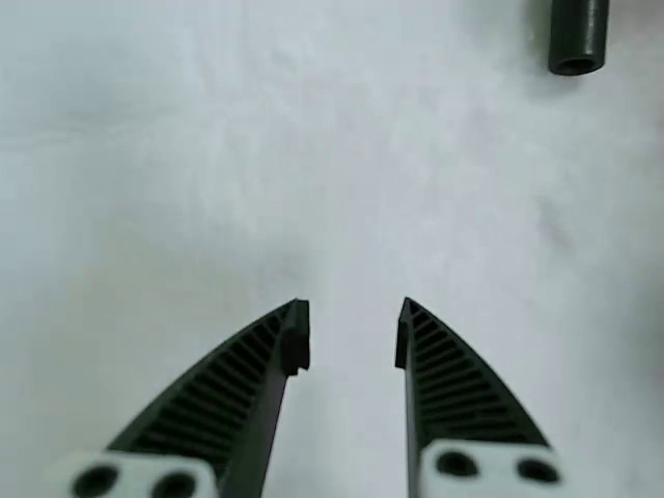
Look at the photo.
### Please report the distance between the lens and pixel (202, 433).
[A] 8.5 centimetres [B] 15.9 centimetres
A

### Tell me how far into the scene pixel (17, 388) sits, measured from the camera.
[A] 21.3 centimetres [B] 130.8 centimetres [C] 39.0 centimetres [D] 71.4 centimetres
A

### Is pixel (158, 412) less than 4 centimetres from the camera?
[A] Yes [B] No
B

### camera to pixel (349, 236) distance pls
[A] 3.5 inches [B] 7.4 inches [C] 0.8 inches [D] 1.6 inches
B

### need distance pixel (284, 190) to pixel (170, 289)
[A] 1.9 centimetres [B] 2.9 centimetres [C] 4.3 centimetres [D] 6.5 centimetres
D

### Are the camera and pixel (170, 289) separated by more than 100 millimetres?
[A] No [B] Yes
B

